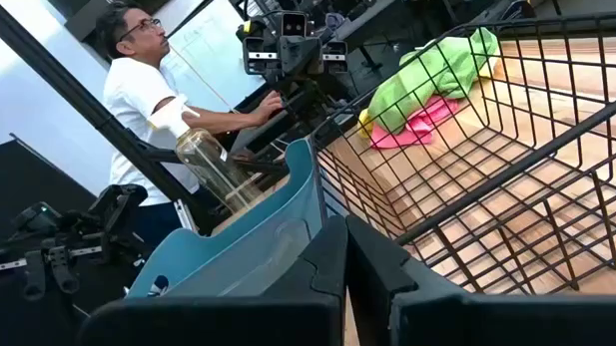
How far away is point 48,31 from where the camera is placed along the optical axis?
292.4 cm

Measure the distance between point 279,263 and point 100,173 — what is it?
3.214m

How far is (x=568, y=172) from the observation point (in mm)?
274

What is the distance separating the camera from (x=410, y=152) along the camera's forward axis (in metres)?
0.475

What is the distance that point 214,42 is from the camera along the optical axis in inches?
126.22

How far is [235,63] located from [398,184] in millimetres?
3181

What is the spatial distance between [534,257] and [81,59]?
3744 mm

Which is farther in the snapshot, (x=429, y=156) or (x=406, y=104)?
(x=406, y=104)

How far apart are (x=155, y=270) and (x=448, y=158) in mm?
418

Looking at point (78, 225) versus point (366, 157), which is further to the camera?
point (78, 225)

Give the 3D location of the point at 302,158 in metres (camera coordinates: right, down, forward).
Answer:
(-0.008, -0.021, 0.451)

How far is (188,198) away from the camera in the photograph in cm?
77.0

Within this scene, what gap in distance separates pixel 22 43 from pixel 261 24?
1.468ft

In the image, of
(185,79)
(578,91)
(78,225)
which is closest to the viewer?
(578,91)

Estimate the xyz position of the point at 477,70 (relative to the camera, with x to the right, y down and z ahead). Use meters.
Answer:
(0.255, -0.155, 0.478)

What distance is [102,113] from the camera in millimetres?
671

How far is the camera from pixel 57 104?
9.311 ft

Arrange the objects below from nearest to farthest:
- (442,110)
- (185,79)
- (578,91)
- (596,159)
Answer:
(596,159) → (578,91) → (442,110) → (185,79)

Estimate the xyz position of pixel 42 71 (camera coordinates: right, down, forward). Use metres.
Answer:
(-0.510, -0.196, 0.626)

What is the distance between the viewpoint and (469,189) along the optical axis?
1.095ft

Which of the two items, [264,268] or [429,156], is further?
[429,156]

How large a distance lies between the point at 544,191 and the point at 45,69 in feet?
2.695

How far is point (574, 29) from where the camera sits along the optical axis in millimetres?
434
